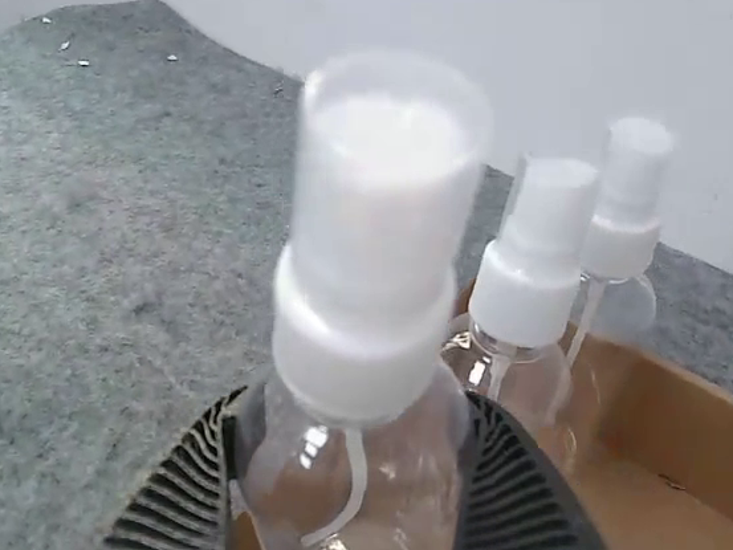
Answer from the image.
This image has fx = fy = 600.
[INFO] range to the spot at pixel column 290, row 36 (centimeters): 50.0
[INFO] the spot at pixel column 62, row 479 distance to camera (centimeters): 25.7
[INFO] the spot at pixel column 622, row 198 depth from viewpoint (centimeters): 20.2
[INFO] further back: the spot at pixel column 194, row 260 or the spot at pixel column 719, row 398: spot at pixel column 194, row 260
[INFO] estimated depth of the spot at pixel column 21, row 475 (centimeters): 25.7
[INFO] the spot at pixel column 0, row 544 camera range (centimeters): 23.4
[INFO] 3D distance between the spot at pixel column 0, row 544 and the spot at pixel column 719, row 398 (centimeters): 29.4
